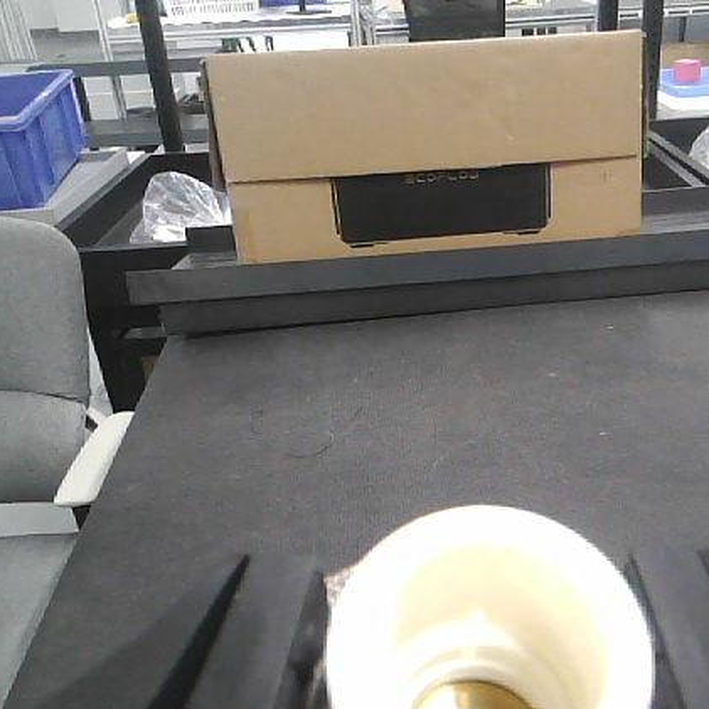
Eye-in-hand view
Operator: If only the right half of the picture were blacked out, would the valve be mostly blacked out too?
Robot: yes
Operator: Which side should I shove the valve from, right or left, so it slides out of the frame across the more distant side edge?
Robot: right
